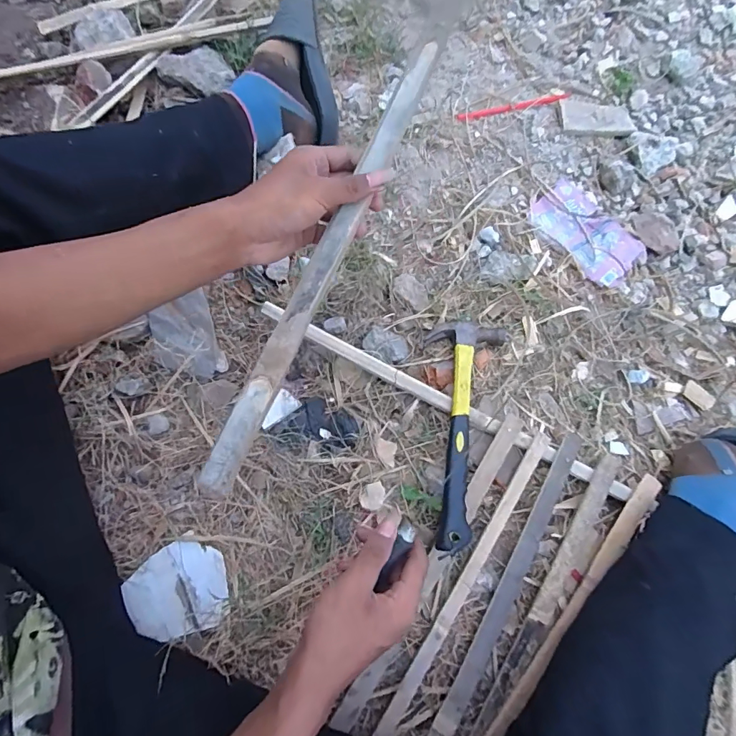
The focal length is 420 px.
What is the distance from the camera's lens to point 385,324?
0.543 m

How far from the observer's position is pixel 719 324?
0.573 meters

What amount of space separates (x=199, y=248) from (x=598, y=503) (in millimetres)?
475

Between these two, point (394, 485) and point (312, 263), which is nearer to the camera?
point (312, 263)

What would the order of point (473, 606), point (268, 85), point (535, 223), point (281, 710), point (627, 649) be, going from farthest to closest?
point (535, 223) > point (268, 85) > point (473, 606) > point (627, 649) > point (281, 710)

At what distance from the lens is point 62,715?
0.301m

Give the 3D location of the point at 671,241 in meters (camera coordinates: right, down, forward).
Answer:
(0.425, -0.177, 0.593)

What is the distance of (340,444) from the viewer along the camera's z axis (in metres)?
0.495

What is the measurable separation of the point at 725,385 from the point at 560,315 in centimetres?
23.0

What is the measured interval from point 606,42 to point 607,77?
6.4cm

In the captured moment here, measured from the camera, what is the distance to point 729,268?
59.1 centimetres

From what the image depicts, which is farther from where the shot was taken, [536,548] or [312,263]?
[536,548]

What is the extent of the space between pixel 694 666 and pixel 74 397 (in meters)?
0.666

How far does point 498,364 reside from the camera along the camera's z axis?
0.538 metres

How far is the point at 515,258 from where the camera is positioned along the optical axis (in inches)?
22.52

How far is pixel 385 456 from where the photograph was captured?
48.2cm

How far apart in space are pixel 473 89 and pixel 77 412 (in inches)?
28.22

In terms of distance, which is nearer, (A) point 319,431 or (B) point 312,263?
(B) point 312,263

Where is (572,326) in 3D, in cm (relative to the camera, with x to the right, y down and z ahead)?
(26.9, -5.5, 55.7)

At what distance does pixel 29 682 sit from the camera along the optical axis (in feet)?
0.992

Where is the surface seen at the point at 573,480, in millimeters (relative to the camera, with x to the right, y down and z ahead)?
(231, 126, 476)

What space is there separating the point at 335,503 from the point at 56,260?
13.39 inches

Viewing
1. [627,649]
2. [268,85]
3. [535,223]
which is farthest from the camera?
[535,223]
